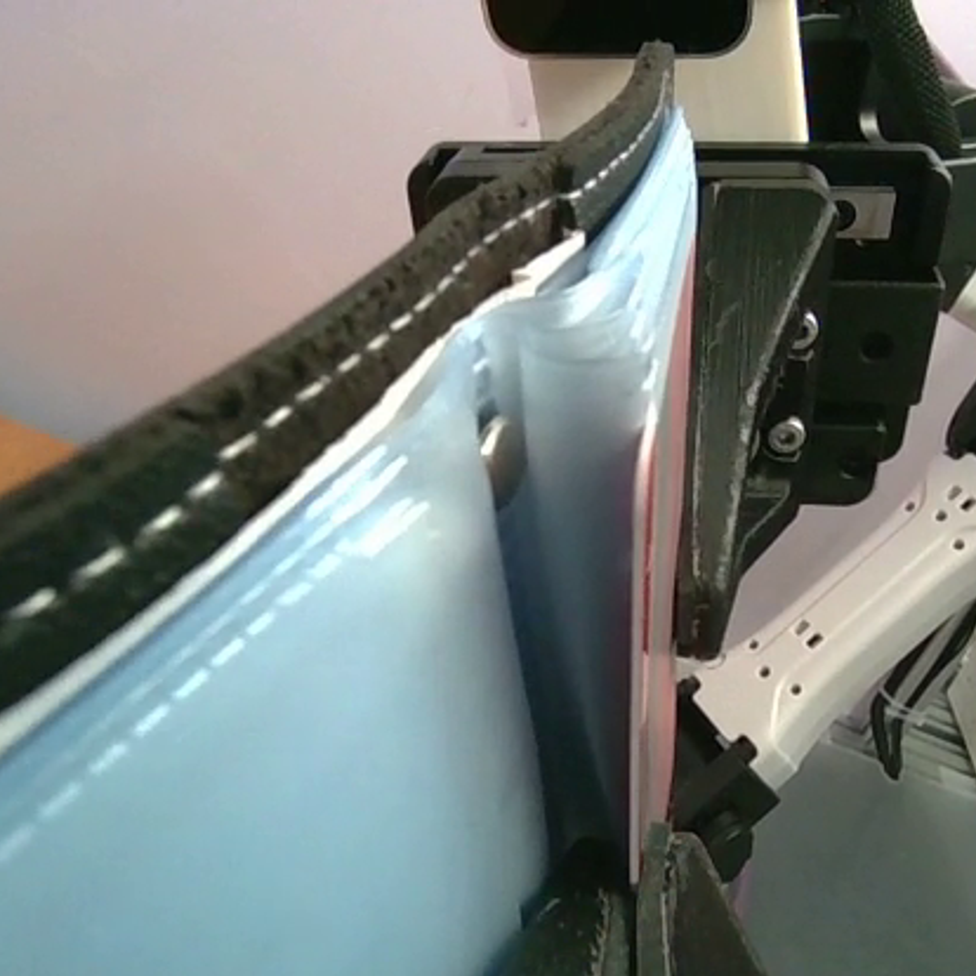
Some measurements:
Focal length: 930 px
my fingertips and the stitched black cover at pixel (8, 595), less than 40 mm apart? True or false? false
